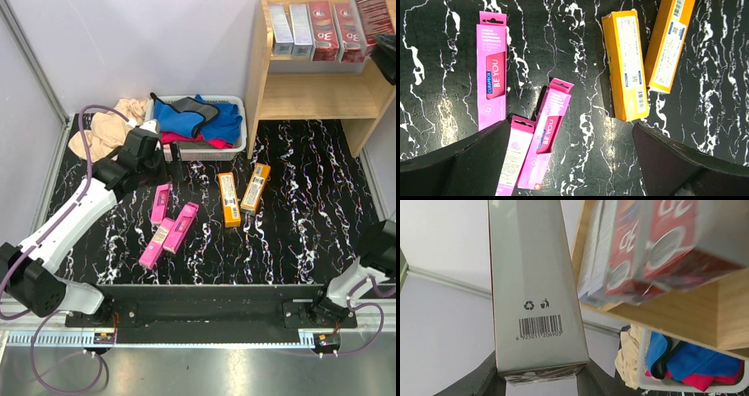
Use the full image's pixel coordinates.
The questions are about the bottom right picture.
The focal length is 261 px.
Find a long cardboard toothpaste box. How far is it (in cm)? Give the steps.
Position in the image: (534, 268)
Endpoints: (491, 271), (571, 265)
Size in the image = √((571 - 491)² + (271 - 265)²) = 80 px
Physical size ≈ 3.8 cm
Depth = focal length · physical size / size in the image = 261 · 3.8 / 80 = 12.4 cm
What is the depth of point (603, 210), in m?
0.35
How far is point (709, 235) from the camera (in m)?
0.15
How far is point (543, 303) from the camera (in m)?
0.12
